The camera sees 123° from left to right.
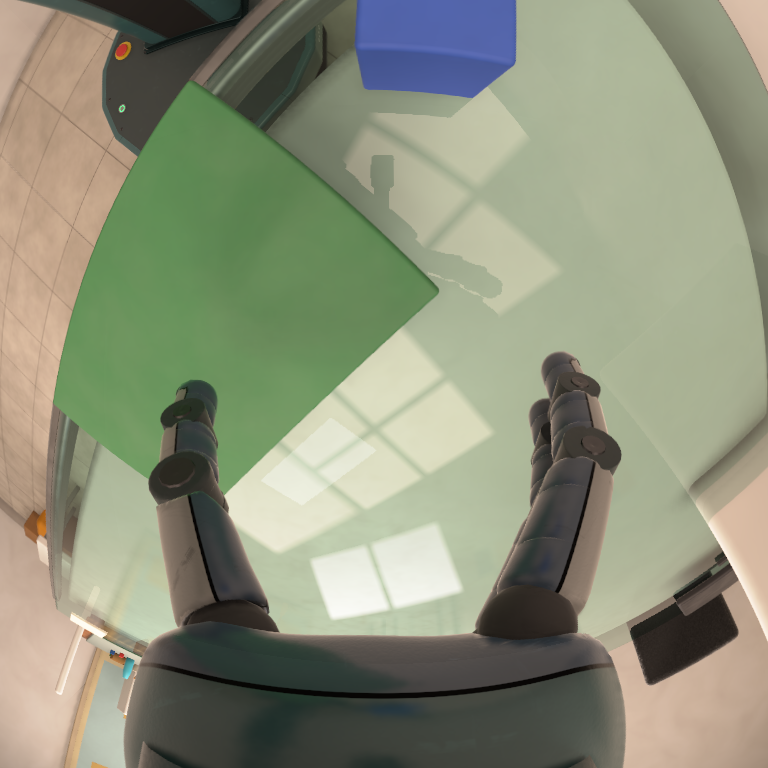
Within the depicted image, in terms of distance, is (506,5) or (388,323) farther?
(388,323)

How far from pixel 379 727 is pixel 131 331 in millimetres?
186

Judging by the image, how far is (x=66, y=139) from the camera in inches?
24.85

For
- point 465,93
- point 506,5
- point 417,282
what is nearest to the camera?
point 506,5

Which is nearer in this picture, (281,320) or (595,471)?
(595,471)

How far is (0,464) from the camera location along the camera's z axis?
151.6 cm

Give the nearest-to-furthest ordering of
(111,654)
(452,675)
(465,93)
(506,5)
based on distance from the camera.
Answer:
(452,675) < (506,5) < (465,93) < (111,654)

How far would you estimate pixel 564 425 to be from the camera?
0.262 feet

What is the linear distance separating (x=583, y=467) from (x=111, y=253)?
0.19 meters

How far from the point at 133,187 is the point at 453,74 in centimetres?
13.2

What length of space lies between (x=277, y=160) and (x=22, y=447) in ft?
8.57

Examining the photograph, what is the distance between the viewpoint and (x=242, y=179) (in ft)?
0.37

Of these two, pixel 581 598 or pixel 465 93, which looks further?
pixel 465 93

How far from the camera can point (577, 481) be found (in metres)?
0.06

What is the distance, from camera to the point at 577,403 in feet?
0.27

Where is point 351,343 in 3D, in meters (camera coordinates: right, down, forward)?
(-0.014, -0.017, 0.153)

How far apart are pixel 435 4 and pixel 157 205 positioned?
0.13 meters

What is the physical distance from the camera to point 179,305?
0.14 metres

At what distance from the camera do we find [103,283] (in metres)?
0.13

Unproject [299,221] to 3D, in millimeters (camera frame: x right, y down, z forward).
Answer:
(-32, -62, 124)

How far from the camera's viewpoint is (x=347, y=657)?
35 millimetres

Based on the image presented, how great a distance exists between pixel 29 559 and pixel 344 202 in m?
3.90

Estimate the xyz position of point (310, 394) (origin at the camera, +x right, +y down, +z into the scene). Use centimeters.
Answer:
(-3.5, 0.5, 16.7)
